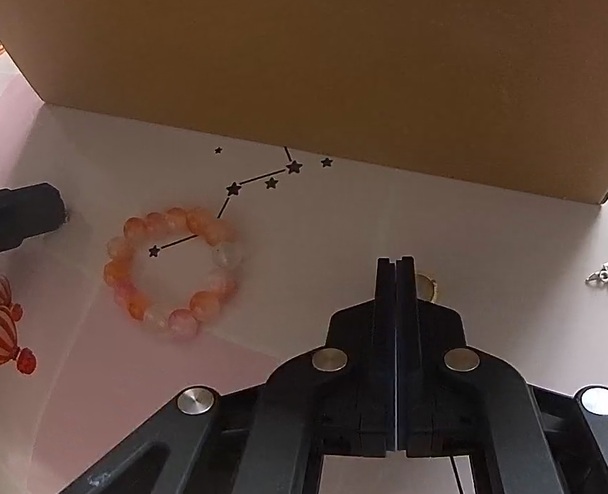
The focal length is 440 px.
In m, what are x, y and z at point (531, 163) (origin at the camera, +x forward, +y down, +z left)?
(0.131, -0.027, -0.076)

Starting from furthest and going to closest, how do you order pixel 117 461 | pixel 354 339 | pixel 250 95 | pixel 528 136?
pixel 250 95 > pixel 528 136 > pixel 354 339 > pixel 117 461

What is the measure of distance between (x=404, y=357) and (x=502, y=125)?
7.9 centimetres

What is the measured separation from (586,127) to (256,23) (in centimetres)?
10.5

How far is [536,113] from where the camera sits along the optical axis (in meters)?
0.109

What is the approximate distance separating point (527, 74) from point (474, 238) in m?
0.064

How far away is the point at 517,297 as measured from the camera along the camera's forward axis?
0.435 feet

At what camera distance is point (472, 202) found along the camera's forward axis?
0.151 metres

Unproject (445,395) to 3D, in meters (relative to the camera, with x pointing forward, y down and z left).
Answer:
(0.078, 0.030, -0.026)

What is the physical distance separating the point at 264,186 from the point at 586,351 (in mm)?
134

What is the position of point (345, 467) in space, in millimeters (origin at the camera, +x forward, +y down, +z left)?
(125, 70, -9)

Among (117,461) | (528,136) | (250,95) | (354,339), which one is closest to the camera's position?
(117,461)

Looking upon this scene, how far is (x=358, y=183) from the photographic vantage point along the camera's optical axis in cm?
16.5

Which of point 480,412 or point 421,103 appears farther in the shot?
point 421,103

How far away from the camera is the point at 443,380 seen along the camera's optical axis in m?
0.080

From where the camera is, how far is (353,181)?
0.166 meters

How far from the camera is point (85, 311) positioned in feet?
0.564

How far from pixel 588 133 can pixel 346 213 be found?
0.090 meters

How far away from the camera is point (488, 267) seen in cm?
13.9

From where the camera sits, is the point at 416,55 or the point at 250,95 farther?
the point at 250,95

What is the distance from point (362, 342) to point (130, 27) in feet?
0.452

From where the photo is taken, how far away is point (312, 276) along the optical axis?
15.4cm

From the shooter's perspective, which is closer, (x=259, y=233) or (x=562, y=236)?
(x=562, y=236)
